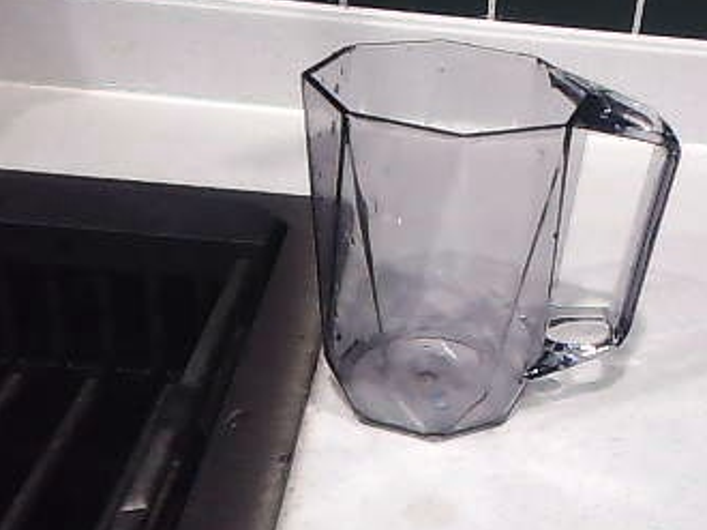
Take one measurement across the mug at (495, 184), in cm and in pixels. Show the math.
Real size ≈ 11.4 cm
Endpoints: (485, 49), (513, 410)
Apparent size = √((513 − 485)² + (410 − 49)²) = 362 px
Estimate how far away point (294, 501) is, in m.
0.27
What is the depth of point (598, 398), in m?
0.32
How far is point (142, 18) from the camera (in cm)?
49.8
